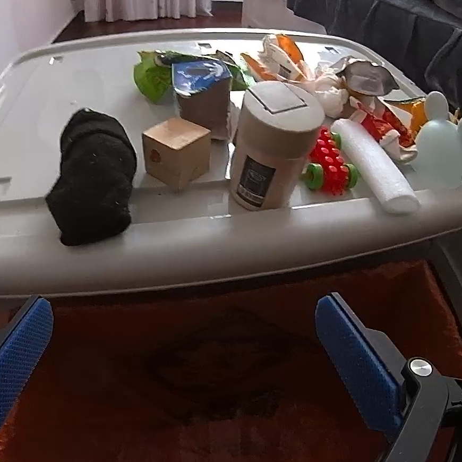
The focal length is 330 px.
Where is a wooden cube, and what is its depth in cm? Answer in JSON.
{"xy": [178, 151], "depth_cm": 21.0}
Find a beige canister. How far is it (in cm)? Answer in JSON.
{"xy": [271, 146], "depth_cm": 17.1}
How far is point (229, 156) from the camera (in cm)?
26.1
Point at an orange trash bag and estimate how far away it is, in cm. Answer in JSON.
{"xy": [210, 422], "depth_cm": 39.5}
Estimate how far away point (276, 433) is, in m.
0.376
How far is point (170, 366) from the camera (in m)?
0.292
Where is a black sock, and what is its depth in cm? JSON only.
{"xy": [93, 178], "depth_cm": 18.2}
